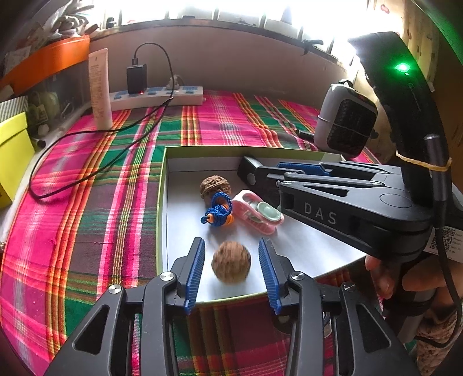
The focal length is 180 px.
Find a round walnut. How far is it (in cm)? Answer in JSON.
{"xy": [231, 262], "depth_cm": 10.1}
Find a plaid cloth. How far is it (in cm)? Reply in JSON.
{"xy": [87, 179], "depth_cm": 16.5}
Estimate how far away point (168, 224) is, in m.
0.150
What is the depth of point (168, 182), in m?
0.182
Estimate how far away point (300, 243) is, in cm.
16.0
